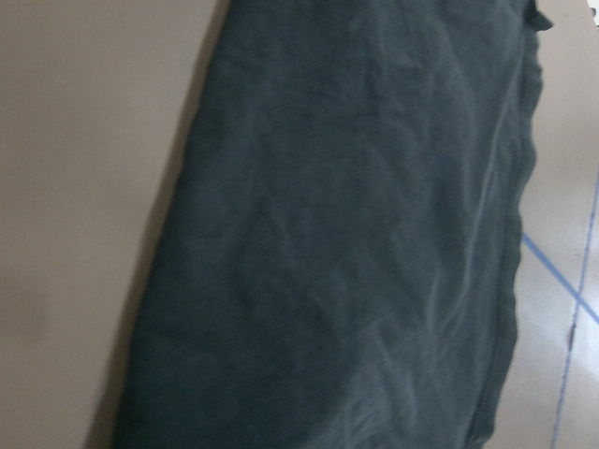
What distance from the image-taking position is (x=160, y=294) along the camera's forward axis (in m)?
0.21

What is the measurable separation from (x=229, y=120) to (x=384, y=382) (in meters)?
0.21

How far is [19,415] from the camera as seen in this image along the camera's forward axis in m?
0.17

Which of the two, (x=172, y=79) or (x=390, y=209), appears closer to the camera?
(x=172, y=79)

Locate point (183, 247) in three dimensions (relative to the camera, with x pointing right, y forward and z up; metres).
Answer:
(-0.057, 0.213, -0.010)

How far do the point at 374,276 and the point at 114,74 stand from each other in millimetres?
203

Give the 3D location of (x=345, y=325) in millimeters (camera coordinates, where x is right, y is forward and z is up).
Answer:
(30, 284, -65)

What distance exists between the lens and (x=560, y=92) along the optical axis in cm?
53.8

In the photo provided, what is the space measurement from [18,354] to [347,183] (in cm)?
20.2

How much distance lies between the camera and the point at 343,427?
0.27 meters

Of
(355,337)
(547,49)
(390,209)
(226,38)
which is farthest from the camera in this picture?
(547,49)

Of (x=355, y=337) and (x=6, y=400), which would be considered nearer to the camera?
(x=6, y=400)

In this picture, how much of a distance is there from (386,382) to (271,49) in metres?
0.23

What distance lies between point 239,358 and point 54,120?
143 millimetres

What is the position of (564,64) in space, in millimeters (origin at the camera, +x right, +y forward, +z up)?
(335, 547, 206)

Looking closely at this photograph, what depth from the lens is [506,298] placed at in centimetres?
42.7

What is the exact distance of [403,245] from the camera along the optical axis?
12.92 inches

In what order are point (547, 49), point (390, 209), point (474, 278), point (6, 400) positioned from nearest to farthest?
point (6, 400), point (390, 209), point (474, 278), point (547, 49)

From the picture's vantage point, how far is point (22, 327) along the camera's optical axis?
0.17 metres

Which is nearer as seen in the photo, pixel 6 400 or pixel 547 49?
pixel 6 400

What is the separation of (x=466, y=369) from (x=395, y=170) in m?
0.20

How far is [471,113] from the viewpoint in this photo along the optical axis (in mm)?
389

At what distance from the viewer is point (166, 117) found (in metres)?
0.21
